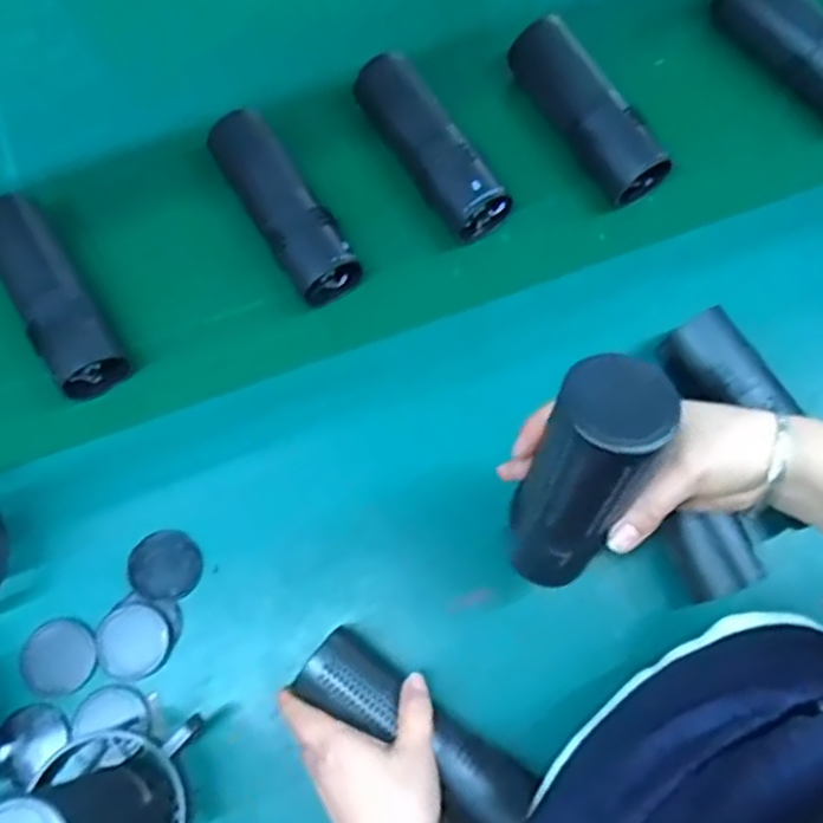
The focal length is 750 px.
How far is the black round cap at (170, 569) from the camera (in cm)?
54.5
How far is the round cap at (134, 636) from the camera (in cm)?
53.2
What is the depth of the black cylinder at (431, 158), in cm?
61.6
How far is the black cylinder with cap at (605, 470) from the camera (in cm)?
39.3
